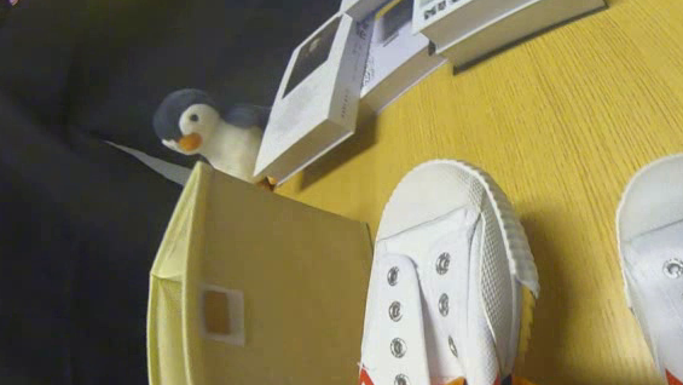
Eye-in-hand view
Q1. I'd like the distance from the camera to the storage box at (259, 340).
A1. 233 mm

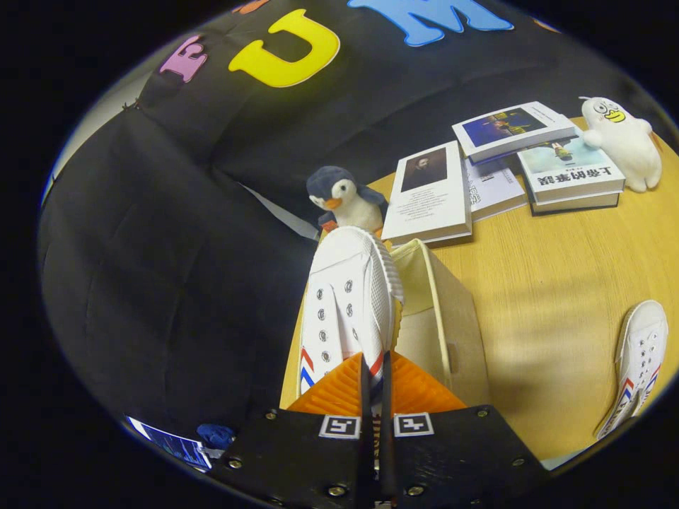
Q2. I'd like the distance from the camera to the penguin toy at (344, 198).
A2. 467 mm

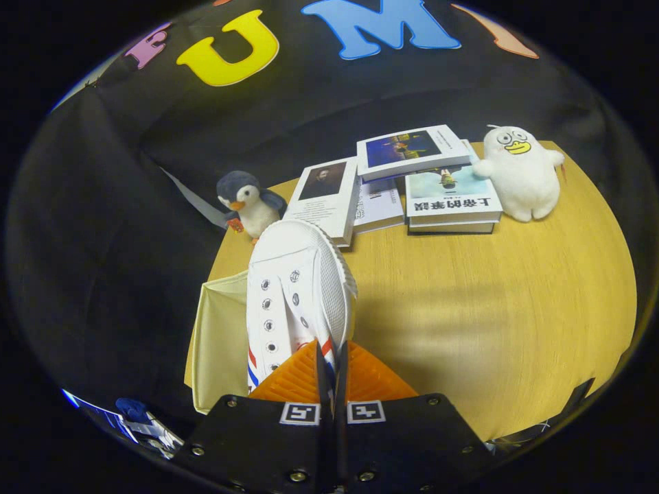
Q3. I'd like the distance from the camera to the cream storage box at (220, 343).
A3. 326 mm

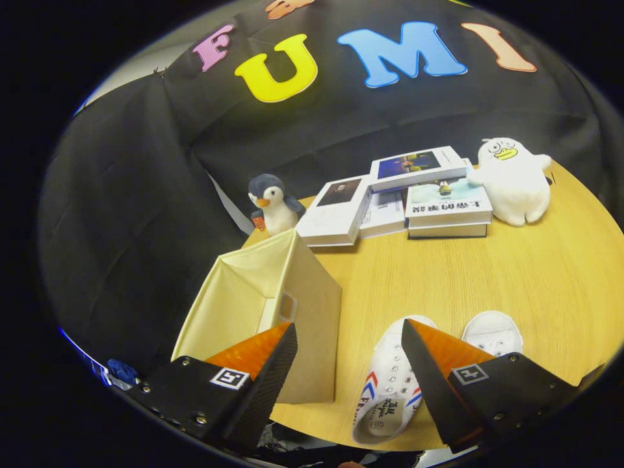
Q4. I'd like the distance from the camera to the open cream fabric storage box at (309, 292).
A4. 291 mm

